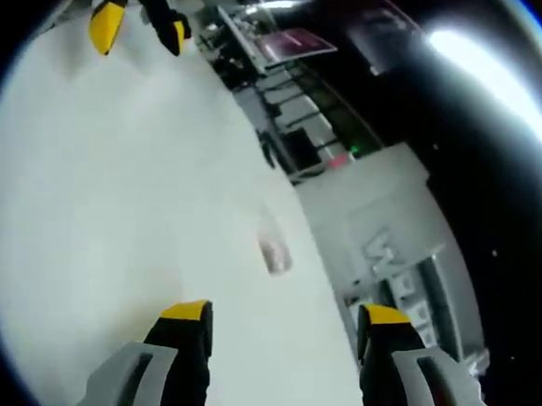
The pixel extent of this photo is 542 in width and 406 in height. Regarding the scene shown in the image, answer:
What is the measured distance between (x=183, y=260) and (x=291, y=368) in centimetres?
21.1

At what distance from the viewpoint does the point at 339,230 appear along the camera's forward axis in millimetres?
2632

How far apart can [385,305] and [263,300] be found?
2608mm

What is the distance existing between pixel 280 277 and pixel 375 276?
2.477 metres

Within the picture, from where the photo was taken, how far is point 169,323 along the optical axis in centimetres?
7.0

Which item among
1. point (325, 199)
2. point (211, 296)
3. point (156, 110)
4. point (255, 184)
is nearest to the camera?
point (211, 296)

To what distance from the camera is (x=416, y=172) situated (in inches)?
94.96

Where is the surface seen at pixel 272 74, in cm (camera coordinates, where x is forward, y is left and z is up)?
(475.0, 0.7, 365.3)

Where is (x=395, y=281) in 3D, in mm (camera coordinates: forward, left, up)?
(1712, -1344, -837)

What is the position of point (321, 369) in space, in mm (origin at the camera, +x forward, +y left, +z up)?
(291, -101, -341)

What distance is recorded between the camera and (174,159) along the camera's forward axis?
0.189m

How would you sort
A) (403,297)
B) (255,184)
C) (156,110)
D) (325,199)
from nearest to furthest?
(156,110) → (255,184) → (403,297) → (325,199)

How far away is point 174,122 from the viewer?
0.695 ft

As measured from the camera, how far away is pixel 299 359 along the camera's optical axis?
23.6cm

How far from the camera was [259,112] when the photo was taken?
2.241 metres

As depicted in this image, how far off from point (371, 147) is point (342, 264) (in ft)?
7.322

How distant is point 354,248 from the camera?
2.475 metres

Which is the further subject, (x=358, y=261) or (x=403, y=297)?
(x=358, y=261)

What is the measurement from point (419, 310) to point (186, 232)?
2.187 m

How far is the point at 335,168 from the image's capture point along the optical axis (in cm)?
289.2

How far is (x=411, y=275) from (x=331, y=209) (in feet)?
4.807

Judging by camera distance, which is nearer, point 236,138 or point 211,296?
point 211,296

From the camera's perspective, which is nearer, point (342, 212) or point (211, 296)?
point (211, 296)
